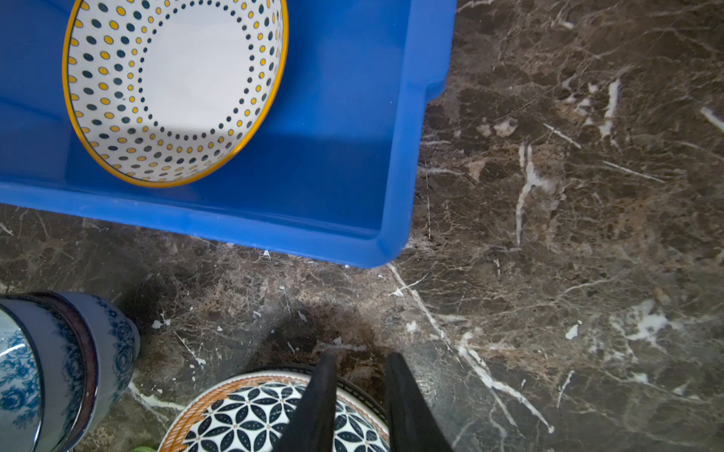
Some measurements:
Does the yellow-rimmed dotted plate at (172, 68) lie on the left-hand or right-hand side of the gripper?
For the yellow-rimmed dotted plate at (172, 68), it's left.
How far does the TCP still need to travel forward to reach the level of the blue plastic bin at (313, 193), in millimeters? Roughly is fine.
I'd say 139 mm.
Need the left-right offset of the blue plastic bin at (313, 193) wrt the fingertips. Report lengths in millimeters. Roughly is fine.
I'd say 38 mm to the left.
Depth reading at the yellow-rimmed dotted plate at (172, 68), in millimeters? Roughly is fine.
It's roughly 225 mm from the lens.
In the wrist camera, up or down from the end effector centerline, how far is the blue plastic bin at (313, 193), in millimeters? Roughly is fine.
Go 13 mm up.
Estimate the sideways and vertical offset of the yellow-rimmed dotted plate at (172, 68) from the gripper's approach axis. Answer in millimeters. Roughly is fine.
Move the gripper 165 mm to the left and 101 mm up.
